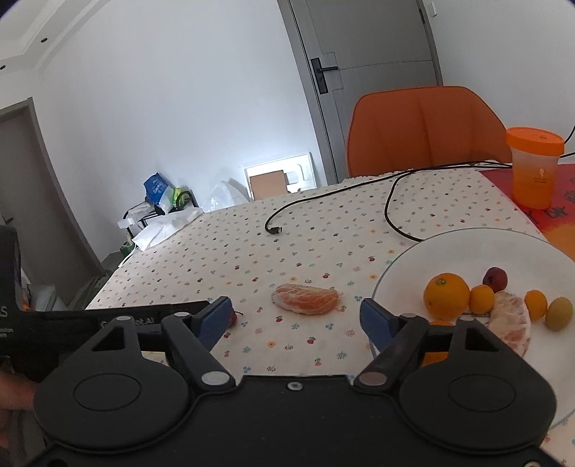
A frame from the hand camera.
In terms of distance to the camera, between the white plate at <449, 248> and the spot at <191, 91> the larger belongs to the spot at <191, 91>.
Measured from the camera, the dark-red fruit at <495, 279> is 0.18 meters away.
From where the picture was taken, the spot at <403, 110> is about 0.63 meters away.
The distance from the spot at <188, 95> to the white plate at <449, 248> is 1.88 meters.
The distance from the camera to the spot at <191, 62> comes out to 1.43 meters.
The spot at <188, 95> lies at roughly 1.56 meters from the camera.
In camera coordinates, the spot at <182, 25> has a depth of 1.28 meters.
